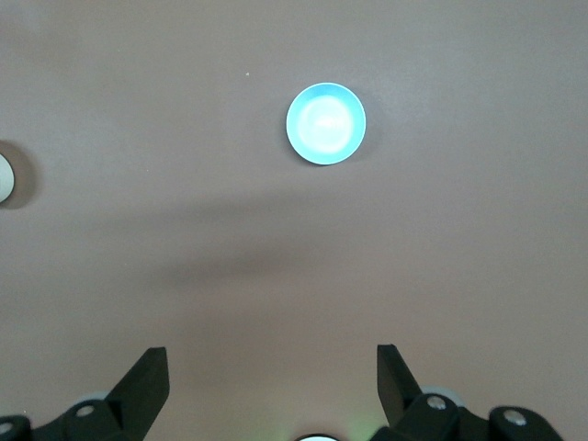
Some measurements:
What does the blue bowl located at (325, 123) measure across? No need to be exact. Don't use digits.
Answer:
Thirteen centimetres.
Find the depth of the blue bowl located at (325, 123). No need to be exact. Don't use digits.
Answer:
Fifty-seven centimetres.
If you stretched a string from the blue bowl located at (325, 123) straight to the white bowl located at (5, 177), how long would it be? No need to be exact. Don't use digits.
Answer:
Fifty-five centimetres.
please estimate depth for the white bowl located at (5, 177)
No need to be exact. Don't use digits.
Answer:
Sixty centimetres.
